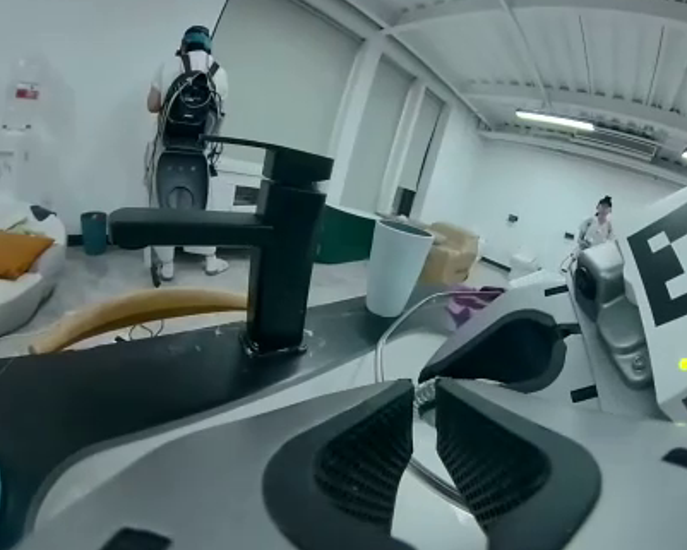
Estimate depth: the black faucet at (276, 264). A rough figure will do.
approx. 21 centimetres

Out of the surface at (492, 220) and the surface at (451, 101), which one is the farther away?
the surface at (492, 220)

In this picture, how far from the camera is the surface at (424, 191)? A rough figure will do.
approx. 416 centimetres

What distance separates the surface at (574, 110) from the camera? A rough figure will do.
approx. 233 centimetres

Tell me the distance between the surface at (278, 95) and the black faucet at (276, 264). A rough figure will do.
approx. 295 centimetres

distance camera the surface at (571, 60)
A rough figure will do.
approx. 150 centimetres

